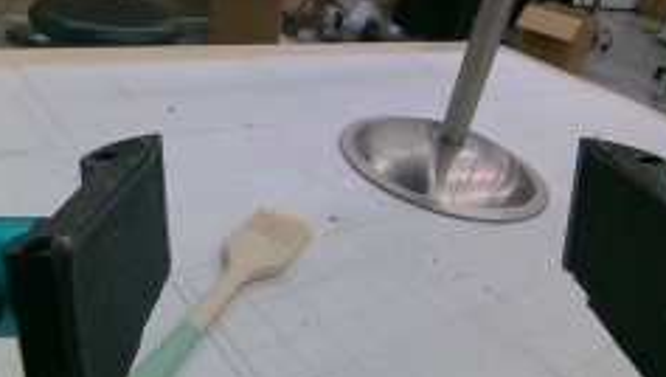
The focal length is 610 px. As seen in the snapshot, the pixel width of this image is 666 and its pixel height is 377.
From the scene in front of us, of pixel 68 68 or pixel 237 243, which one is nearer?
pixel 237 243

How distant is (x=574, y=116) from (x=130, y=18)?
0.97 meters

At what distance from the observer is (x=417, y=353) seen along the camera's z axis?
0.27 meters

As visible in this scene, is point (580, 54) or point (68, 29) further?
point (580, 54)

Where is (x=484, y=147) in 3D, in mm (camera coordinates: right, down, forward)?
(113, -31, 460)

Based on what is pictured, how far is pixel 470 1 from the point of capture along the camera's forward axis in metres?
1.54

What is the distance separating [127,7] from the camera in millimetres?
1307

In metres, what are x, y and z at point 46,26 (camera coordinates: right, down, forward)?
(-0.572, -0.322, 1.171)

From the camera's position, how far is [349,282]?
0.975ft

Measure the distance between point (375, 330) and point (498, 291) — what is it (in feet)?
0.27

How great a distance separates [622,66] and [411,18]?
1299 millimetres

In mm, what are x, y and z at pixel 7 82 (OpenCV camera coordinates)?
(-223, -72, 403)

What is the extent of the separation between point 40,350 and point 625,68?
3.94 meters

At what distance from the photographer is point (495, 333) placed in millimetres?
288

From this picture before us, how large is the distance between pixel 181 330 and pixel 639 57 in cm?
417.2

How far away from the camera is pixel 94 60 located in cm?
46.9

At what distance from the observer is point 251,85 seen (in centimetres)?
49.6

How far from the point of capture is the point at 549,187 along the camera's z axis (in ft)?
1.46

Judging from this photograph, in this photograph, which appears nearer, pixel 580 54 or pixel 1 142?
pixel 1 142

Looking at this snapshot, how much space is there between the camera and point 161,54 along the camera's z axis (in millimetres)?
513

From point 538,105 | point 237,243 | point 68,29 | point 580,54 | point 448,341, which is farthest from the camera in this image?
point 580,54

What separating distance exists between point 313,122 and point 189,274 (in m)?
0.20

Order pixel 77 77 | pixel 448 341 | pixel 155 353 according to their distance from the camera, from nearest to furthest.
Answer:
1. pixel 155 353
2. pixel 448 341
3. pixel 77 77
